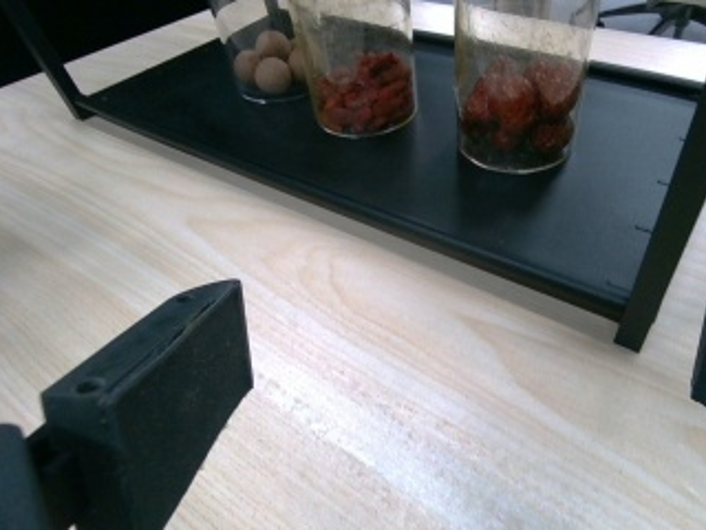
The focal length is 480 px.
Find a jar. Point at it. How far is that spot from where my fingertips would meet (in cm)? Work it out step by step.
Where the fingertips would meet: pixel (463, 293), depth ≈ 11.2 cm
Jar: pixel (521, 38), depth ≈ 20.4 cm
Forward = object depth - fingertip depth = 20.4 - 11.2 = 9.2 cm
Right of the fingertips ≈ 3.2 cm
Down from the fingertips ≈ -10.3 cm
Straight-line distance = sqrt(forward^2 + right^2 + down^2) = sqrt(9.2^2 + 3.2^2 + (-10.3)^2) = 14.2 cm
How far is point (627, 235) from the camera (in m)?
0.212
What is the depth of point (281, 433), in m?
0.166
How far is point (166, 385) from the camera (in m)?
0.067
